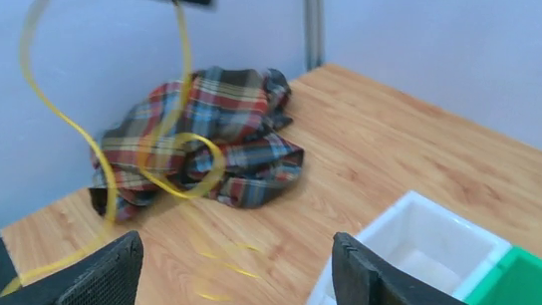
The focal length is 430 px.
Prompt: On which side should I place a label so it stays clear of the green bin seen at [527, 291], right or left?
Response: left

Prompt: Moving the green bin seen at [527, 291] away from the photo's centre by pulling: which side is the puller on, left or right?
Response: right

